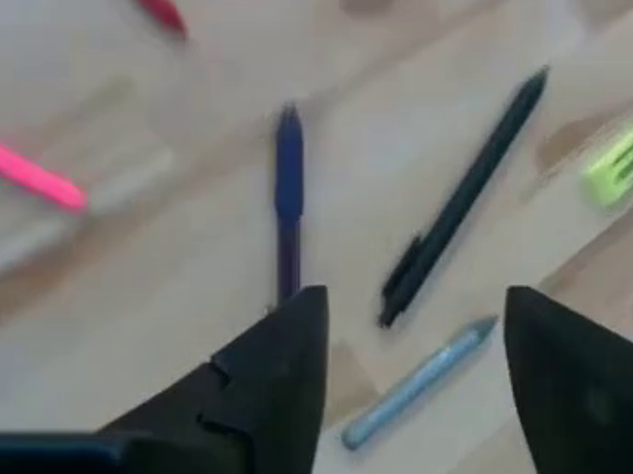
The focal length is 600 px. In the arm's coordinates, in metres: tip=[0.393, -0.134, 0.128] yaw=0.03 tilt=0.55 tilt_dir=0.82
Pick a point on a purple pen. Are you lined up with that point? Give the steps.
Purple pen: pixel (289, 208)
Going straight down, the gripper lands at: (257, 271)
Offset right in the picture ≈ 0.013 m
Offset up in the picture ≈ 0.026 m
Picture right, in the arm's axes = (cos(yaw), sin(yaw)) = (cos(0.03), sin(0.03)) = (1.000, 0.030)
Picture up, in the arm's axes = (-sin(yaw), cos(yaw)) = (-0.030, 1.000)
Move = offset right · picture right + offset up · picture up = 0.013 · (1.000, 0.030) + 0.026 · (-0.030, 1.000) = (0.012, 0.026) m
Target = tip + move = (0.393, -0.134) + (0.012, 0.026) = (0.405, -0.108) m
Length of the move = √(0.012² + 0.026²) = 0.029 m
Lined up (within 0.02 m)? 0.029 ≥ 0.02, so no
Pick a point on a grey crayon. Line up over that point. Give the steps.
Grey crayon: pixel (413, 387)
Going straight down, the gripper lands at: (257, 271)
Offset right in the picture ≈ 0.068 m
Offset up in the picture ≈ -0.053 m
Picture right, in the arm's axes = (cos(yaw), sin(yaw)) = (cos(0.03), sin(0.03)) = (1.000, 0.030)
Picture up, in the arm's axes = (-sin(yaw), cos(yaw)) = (-0.030, 1.000)
Move = offset right · picture right + offset up · picture up = 0.068 · (1.000, 0.030) + (-0.053) · (-0.030, 1.000) = (0.070, -0.051) m
Target = tip + move = (0.393, -0.134) + (0.070, -0.051) = (0.463, -0.185) m
Length of the move = √(0.070² + (-0.051)²) = 0.087 m
Already lined up (within 0.02 m)? 0.087 ≥ 0.02, so no
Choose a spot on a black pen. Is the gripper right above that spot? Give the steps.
Black pen: pixel (461, 199)
Going straight down, the gripper lands at: (257, 271)
Offset right in the picture ≈ 0.092 m
Offset up in the picture ≈ 0.030 m
Picture right, in the arm's axes = (cos(yaw), sin(yaw)) = (cos(0.03), sin(0.03)) = (1.000, 0.030)
Picture up, in the arm's axes = (-sin(yaw), cos(yaw)) = (-0.030, 1.000)
Move = offset right · picture right + offset up · picture up = 0.092 · (1.000, 0.030) + 0.030 · (-0.030, 1.000) = (0.091, 0.033) m
Target = tip + move = (0.393, -0.134) + (0.091, 0.033) = (0.484, -0.101) m
Length of the move = √(0.091² + 0.033²) = 0.097 m
Lined up (within 0.02 m)? 0.097 ≥ 0.02, so no
